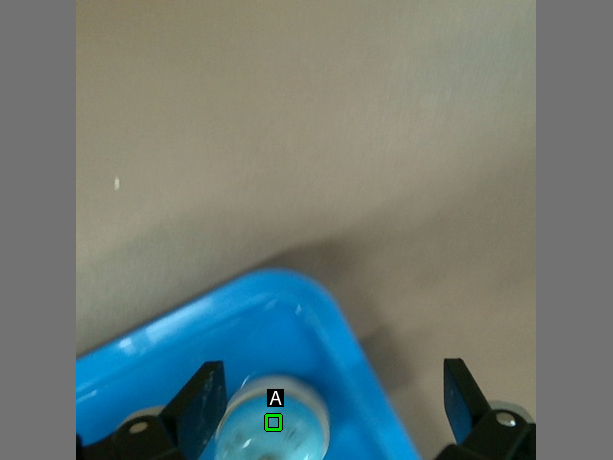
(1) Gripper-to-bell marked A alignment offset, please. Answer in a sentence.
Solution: The planar move that aligns the end effector with the bell marked A is 1.3 inches left and 1.7 inches down.
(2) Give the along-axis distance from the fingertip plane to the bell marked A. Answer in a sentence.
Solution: Moving straight along its axis, the tool tip reaches the level of the bell marked A after 1.0 inches.
